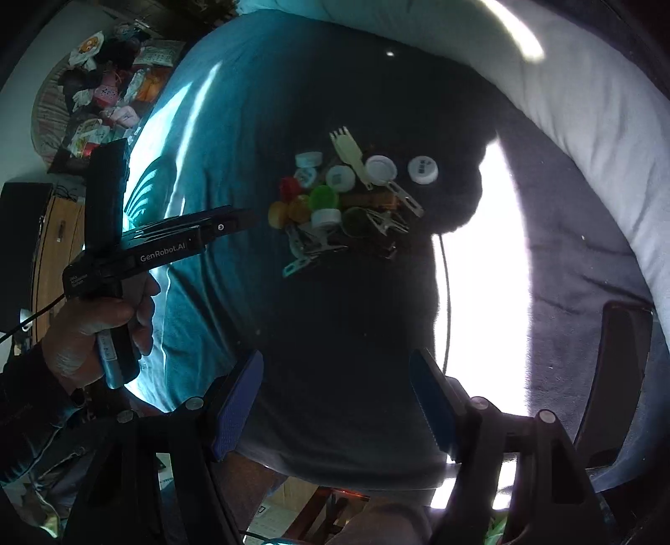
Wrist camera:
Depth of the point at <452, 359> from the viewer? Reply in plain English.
188mm, roughly.

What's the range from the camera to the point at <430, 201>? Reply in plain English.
It's 211mm away.

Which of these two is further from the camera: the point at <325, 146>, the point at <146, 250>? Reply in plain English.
The point at <325, 146> sits farther back.

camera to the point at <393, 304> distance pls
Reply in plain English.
It's 217mm away.

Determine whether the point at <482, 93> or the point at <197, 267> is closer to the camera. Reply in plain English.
The point at <482, 93>, by the look of it.

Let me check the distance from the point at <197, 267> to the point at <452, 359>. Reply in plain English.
roughly 330mm

